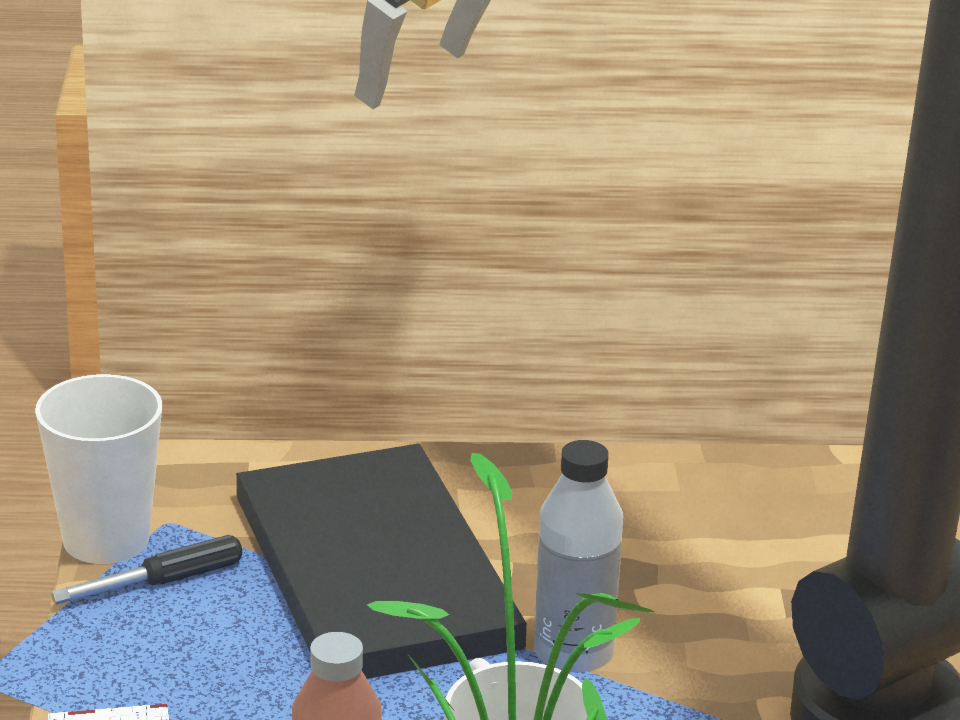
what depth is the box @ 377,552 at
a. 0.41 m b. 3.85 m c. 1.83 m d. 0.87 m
c
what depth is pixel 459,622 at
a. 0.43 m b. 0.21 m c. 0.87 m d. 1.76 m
d
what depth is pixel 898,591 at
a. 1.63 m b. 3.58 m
a
